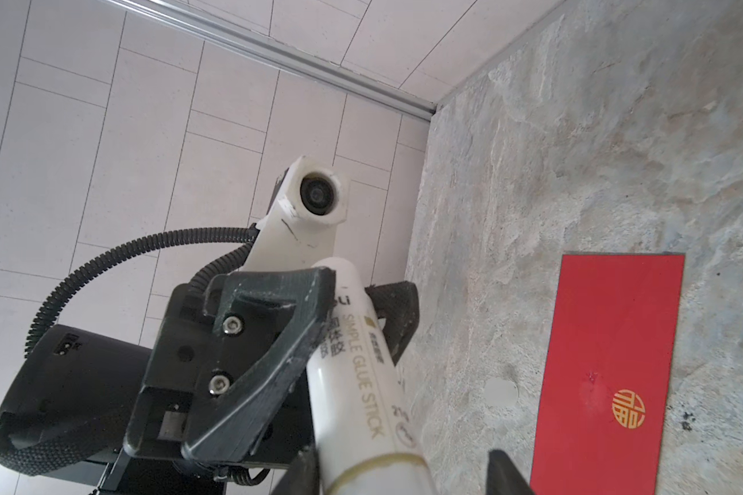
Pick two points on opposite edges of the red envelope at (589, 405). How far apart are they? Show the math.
Physical span ≈ 10.8 cm
Opposite edges: (540, 399), (663, 415)
Span in pixels = sqrt((663 - 540)^2 + (415 - 399)^2) = 124 px
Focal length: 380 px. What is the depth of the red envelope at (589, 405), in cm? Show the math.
Distance = focal length * physical span / span in pixels = 380 * 10.8 / 124 = 33.1 cm
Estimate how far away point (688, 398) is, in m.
0.26
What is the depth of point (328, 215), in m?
0.21
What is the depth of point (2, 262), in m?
0.60
